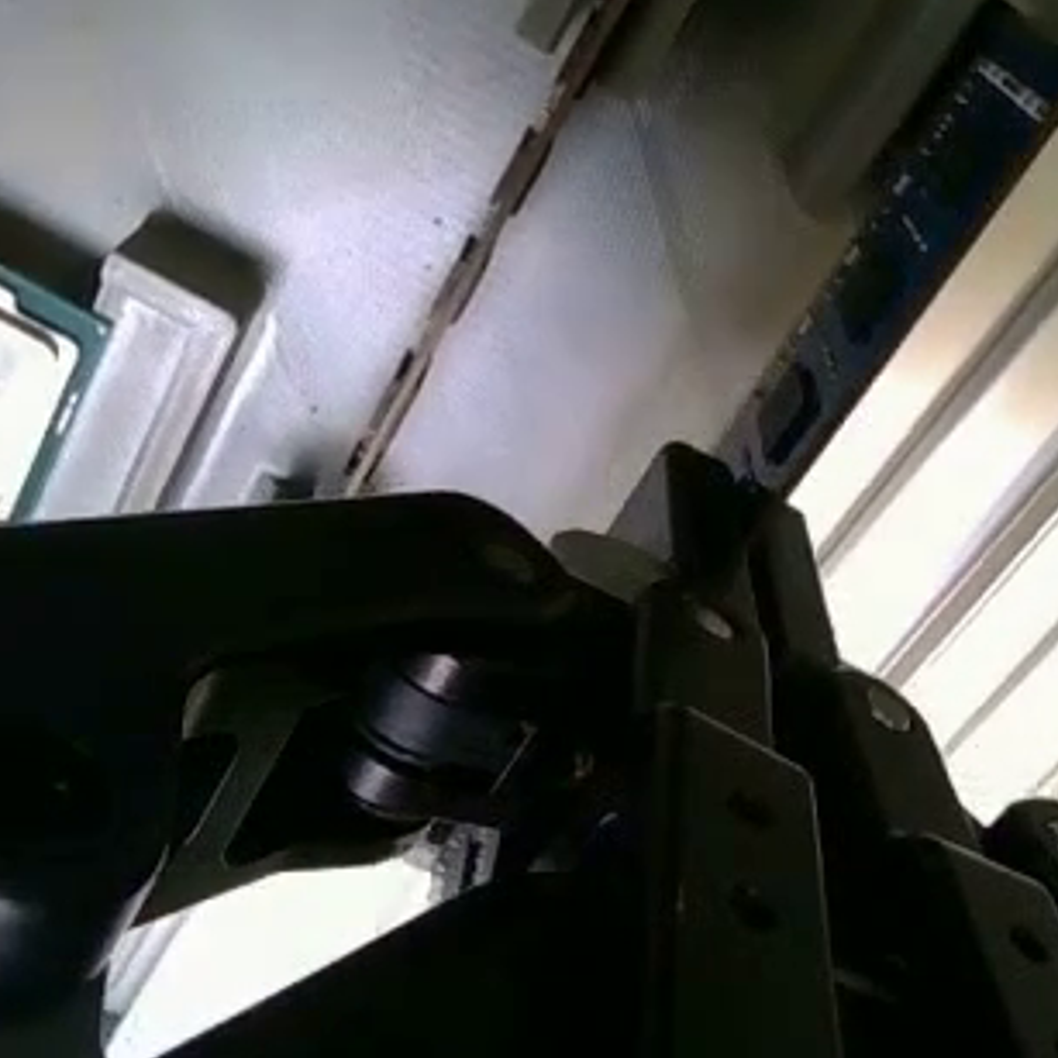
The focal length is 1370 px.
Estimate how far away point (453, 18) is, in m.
0.163
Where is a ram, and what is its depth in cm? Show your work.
Pixel: (908, 239)
Edge pixels: (748, 473), (1042, 32)
Size in the image = √((1042 - 748)² + (473 - 32)²) = 530 px
Physical size ≈ 5.5 cm
Depth = focal length · physical size / size in the image = 1370 · 5.5 / 530 = 14.2 cm
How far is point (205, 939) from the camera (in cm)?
25.0
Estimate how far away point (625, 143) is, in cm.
17.1
